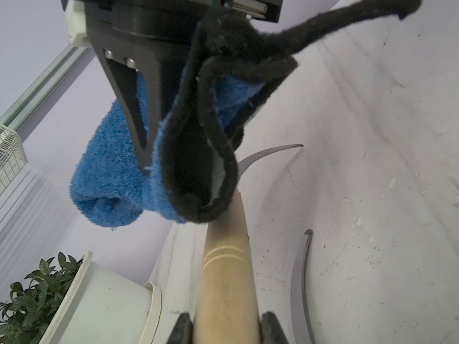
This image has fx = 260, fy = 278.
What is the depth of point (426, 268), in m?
0.152
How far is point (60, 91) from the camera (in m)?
0.606
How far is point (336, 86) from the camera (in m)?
0.333
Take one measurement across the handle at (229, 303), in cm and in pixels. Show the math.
Actual size ≈ 2.1 cm
Opposite edges: (196, 306), (256, 301)
Size in pixels = √((256 - 196)² + (306 - 301)²) = 60 px
